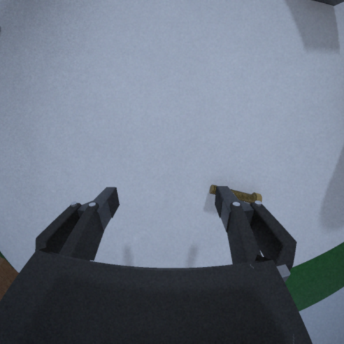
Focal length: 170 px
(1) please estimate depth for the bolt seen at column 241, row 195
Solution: about 16.4 centimeters
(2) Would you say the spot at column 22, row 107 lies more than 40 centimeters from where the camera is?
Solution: no
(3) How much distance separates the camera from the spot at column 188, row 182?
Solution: about 17.4 centimeters
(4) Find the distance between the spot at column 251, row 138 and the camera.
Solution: about 15.2 centimeters
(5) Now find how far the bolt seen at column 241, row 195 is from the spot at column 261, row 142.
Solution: about 5.8 centimeters
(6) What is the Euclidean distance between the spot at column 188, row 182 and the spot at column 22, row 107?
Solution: about 23.0 centimeters
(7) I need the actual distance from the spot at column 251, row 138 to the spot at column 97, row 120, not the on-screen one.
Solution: about 15.3 centimeters
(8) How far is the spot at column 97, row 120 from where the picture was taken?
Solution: about 15.4 centimeters
